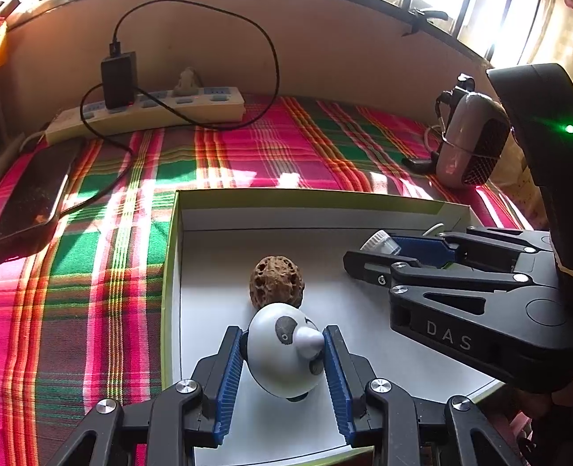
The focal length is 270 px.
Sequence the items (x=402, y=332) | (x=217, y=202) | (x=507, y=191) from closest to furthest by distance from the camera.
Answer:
(x=402, y=332) → (x=217, y=202) → (x=507, y=191)

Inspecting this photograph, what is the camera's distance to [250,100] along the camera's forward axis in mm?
370

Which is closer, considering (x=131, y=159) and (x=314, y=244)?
(x=314, y=244)

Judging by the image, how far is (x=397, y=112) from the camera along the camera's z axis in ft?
1.591

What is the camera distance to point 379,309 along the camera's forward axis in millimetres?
159

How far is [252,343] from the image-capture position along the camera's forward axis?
106mm

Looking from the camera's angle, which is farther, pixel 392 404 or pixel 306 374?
pixel 306 374

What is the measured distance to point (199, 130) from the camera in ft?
0.919

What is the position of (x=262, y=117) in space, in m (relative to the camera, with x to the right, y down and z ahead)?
(-0.031, -0.151, 0.332)

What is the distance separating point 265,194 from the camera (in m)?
0.165

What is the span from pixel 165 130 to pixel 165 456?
306mm

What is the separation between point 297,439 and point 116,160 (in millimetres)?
273

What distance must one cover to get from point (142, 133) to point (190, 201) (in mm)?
182

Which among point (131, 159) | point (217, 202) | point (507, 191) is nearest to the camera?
point (217, 202)

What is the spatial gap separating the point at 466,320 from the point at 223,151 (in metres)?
0.244

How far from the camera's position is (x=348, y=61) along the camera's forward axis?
15.50 inches

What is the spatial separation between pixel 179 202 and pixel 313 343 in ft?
0.360

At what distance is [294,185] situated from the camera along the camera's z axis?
0.751ft

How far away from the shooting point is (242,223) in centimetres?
17.8

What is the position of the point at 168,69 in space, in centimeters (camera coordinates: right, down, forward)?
(-17.1, -24.9, 32.8)

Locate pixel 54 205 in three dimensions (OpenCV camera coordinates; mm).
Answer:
(-178, -27, 155)

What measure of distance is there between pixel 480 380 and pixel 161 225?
0.247 m

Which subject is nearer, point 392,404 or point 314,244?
point 392,404
